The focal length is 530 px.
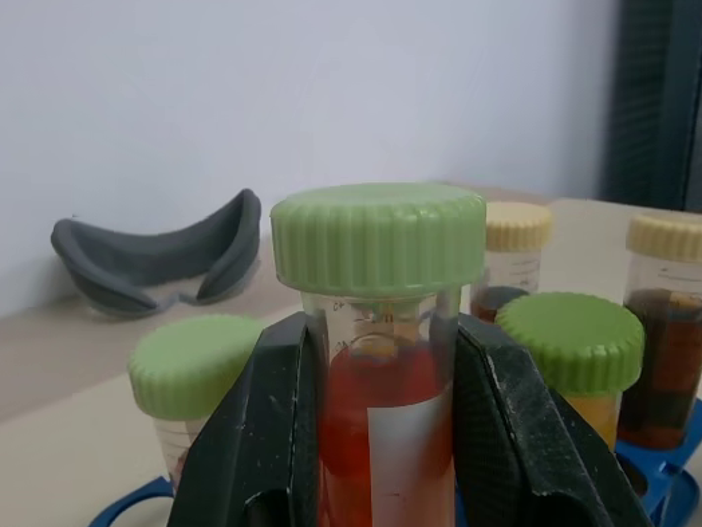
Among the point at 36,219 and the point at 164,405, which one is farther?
the point at 36,219

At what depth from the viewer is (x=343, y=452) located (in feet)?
0.270

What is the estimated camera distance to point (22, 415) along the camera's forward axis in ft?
1.020

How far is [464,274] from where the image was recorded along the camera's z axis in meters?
0.075

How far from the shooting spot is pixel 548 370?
0.405ft

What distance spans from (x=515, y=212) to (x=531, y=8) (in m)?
0.765

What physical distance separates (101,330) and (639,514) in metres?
0.429

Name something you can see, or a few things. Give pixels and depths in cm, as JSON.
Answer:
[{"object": "red test tube", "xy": [385, 490], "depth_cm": 8.2}, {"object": "held tube", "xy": [382, 416], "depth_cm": 7.9}]

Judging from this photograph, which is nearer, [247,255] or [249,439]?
[249,439]

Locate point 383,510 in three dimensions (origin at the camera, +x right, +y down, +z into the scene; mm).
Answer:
(5, 40, 83)

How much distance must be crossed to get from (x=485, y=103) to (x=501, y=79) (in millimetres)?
51

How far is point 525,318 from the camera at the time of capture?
0.446 feet

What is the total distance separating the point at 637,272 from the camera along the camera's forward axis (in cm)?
18.6

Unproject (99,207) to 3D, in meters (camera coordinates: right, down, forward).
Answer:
(-0.238, -0.053, 0.492)

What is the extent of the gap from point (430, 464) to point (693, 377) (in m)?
0.147

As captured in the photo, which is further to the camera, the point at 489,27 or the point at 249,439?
the point at 489,27

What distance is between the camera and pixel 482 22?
0.793 meters

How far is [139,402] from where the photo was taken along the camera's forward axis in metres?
0.130
